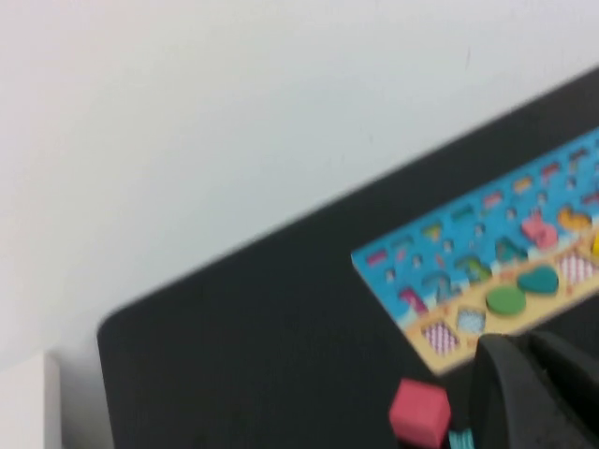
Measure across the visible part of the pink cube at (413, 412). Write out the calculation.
Actual size ≈ 4.5 cm
Opposite edges: (391, 405), (448, 424)
Apparent size = sqrt((448 - 391)^2 + (424 - 405)^2) = 60 px
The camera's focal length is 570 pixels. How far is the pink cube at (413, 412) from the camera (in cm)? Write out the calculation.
Distance from the camera = focal length * actual size / apparent size = 570 * 4.5 / 60 = 42.8 cm
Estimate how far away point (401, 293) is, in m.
0.561
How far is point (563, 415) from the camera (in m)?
0.082
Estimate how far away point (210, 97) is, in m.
0.558
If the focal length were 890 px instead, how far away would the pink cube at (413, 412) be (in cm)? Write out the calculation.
Distance from the camera = focal length * actual size / apparent size = 890 * 4.5 / 60 = 66.8 cm
